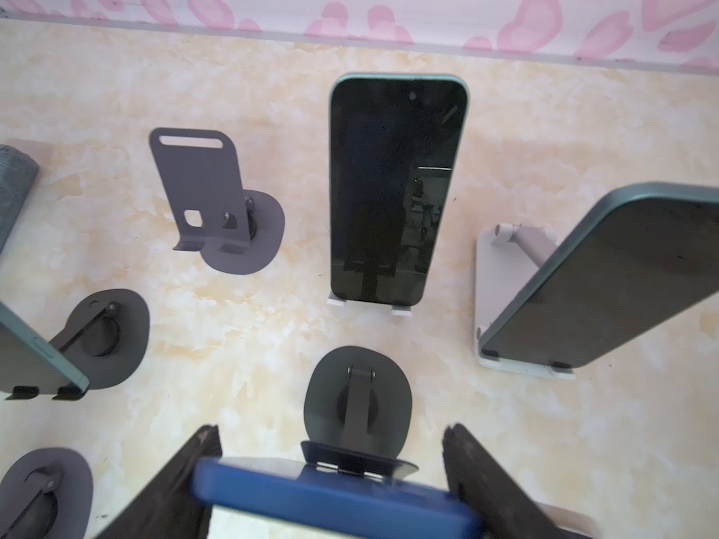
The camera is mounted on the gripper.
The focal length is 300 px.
Please compute the straight-line distance between the point at (537, 409) and the point at (601, 89). Measure in m. A rough figure will do. -> 0.31 m
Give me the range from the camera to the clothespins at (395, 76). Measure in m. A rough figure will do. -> This photo doesn't show any clothespins.
